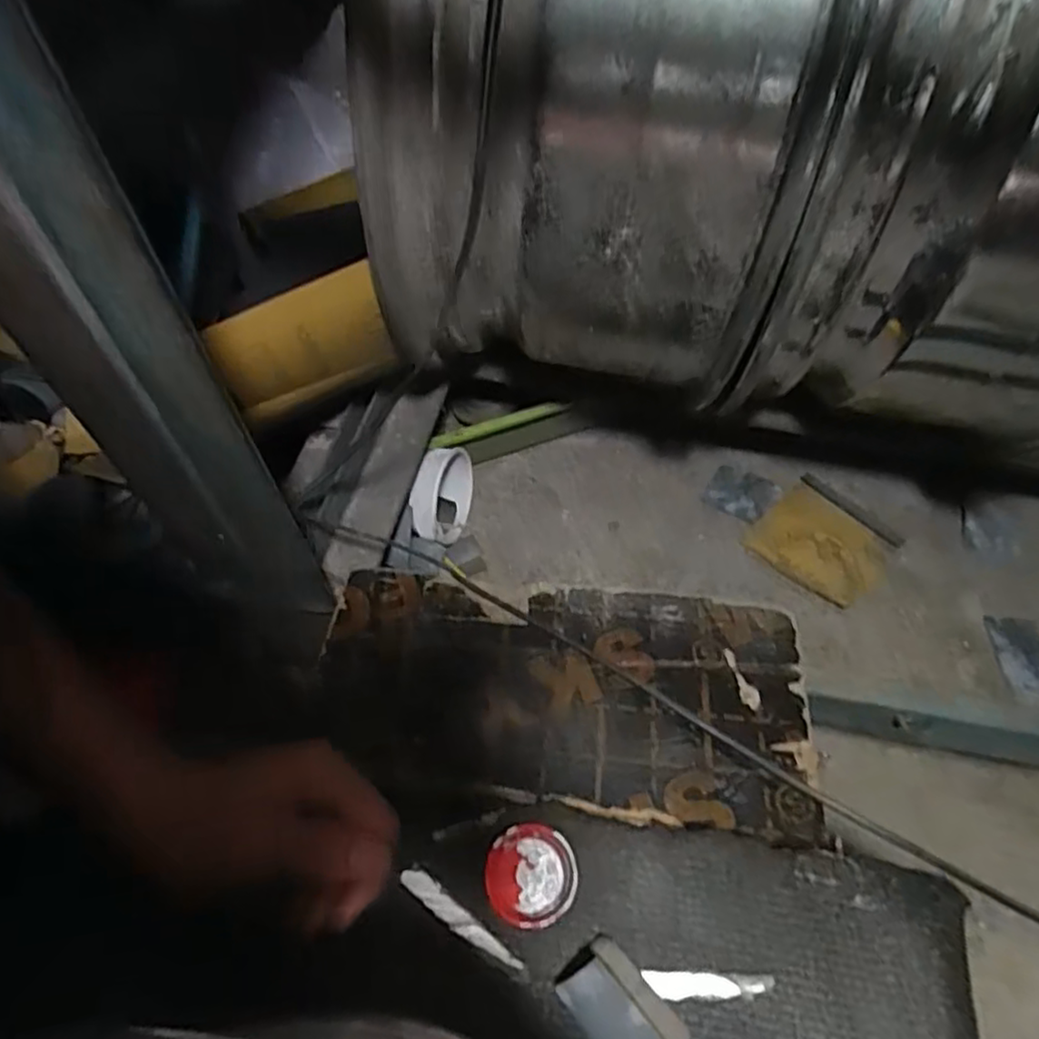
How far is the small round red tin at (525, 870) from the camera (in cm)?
35.2
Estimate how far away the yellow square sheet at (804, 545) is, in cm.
66.9
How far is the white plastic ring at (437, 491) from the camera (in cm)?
64.9
